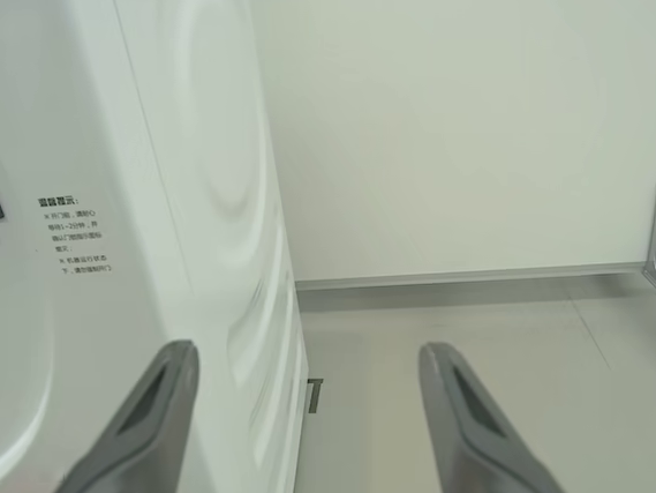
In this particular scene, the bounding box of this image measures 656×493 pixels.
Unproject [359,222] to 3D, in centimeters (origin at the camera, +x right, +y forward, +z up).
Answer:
(4.7, 90.7, 3.6)

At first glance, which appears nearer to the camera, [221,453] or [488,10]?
[221,453]

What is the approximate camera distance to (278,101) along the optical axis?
0.821m

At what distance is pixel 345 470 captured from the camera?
66.7cm

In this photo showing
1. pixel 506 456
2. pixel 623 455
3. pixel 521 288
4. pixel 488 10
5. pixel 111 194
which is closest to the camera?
pixel 506 456

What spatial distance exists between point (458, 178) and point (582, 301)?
317mm

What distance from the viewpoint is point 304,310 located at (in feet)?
3.339

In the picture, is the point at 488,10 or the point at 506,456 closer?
the point at 506,456

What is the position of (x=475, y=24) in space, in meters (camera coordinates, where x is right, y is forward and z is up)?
(0.187, 0.771, 0.282)

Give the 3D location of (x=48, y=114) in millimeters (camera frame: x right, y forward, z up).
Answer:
(-127, 254, 60)

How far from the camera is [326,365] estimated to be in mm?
864

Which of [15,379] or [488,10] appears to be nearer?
[15,379]

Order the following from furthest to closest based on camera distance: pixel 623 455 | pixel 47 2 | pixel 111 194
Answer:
1. pixel 623 455
2. pixel 111 194
3. pixel 47 2

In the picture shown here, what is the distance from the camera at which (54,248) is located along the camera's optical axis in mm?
283

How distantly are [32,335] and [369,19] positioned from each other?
610 millimetres

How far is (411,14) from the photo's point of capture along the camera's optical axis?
767 millimetres

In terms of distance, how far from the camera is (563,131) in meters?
0.830

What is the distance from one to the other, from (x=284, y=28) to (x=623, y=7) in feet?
1.399

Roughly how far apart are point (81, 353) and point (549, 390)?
0.660m

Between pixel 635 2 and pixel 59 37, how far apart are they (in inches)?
29.23

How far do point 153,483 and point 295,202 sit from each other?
0.823 m

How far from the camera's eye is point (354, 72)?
802 millimetres

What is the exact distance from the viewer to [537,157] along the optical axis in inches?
33.42
